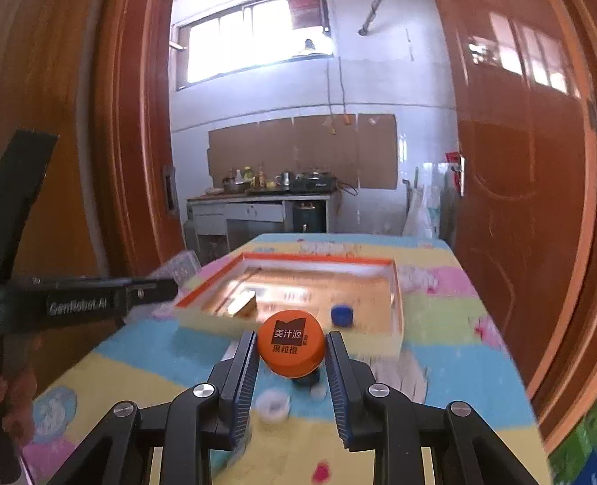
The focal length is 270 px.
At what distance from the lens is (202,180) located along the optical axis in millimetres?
2684

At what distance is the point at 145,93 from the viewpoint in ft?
1.234

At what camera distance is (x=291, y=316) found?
11.8 cm

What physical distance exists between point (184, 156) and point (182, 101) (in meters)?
0.652

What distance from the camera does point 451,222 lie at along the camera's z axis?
64.29 inches

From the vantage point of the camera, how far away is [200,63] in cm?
238.8

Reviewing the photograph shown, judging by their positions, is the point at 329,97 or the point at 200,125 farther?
the point at 200,125

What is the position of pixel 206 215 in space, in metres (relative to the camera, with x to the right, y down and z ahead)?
(-0.776, -0.235, 2.192)

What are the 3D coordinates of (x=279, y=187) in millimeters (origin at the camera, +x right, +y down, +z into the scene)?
(-155, -465, 2243)

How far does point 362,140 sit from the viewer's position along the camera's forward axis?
2.169 m

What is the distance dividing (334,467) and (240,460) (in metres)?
0.074

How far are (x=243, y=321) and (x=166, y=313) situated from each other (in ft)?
0.524

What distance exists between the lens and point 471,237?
3.089 feet

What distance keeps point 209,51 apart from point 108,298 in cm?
321.4

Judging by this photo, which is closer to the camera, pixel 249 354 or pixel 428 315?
pixel 249 354

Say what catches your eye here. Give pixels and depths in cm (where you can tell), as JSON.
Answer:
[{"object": "orange bottle cap", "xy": [291, 340], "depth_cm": 10.9}, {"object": "white cap", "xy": [272, 404], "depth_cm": 20.6}, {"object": "box", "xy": [242, 305], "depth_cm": 36.5}, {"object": "tray", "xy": [396, 302]}]

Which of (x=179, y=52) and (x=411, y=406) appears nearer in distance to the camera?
(x=411, y=406)

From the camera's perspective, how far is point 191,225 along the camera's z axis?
2.483 metres
